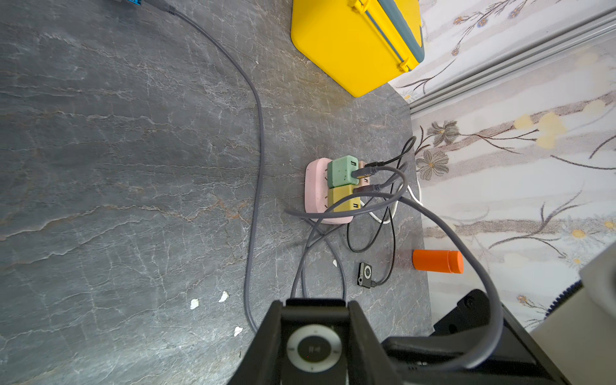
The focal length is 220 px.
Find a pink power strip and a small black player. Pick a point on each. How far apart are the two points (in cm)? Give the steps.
Pink power strip: pixel (315, 190), depth: about 33.4 cm
Small black player: pixel (364, 275), depth: about 42.1 cm
Offset across the image: about 18.4 cm
Depth offset = 42.1 - 33.4 = 8.7 cm
Total distance = sqrt(offset across the image^2 + depth offset^2) = sqrt(18.4^2 + 8.7^2) = 20.4 cm
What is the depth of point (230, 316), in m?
0.24
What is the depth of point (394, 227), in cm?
55.6
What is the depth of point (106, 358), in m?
0.17
